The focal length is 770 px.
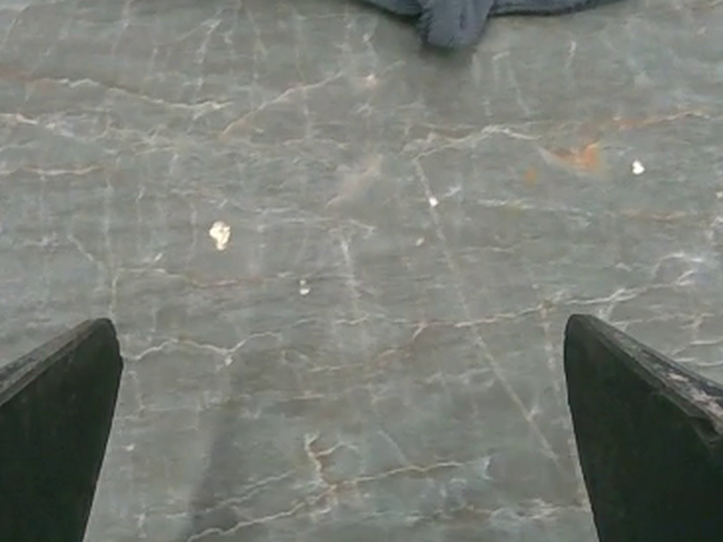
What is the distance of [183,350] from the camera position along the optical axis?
9.01 inches

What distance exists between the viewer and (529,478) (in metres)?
0.210

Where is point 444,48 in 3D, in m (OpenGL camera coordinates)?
(0.032, 0.087, -0.294)

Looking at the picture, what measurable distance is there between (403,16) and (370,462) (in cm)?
17.9

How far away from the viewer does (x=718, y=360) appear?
0.747 ft

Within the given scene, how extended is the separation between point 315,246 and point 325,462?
7.0 centimetres

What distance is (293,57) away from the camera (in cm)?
29.1

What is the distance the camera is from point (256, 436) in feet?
0.708

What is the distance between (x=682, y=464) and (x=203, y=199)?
190 millimetres

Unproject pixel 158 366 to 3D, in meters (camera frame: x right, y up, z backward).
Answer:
(-0.060, -0.028, -0.226)

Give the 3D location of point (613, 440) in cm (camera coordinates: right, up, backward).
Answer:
(4.0, -2.7, -12.4)

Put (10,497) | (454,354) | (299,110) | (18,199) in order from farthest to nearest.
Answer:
1. (299,110)
2. (18,199)
3. (454,354)
4. (10,497)

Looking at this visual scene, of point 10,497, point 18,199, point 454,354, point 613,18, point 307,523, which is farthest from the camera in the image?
point 613,18

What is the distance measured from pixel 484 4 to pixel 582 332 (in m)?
0.185

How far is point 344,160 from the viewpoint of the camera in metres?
0.266

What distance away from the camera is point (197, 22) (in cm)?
30.1

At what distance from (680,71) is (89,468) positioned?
0.254 meters

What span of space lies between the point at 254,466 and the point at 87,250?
92 mm

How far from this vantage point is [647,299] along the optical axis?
23.8 cm

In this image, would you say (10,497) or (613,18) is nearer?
(10,497)

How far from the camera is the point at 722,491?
0.089m
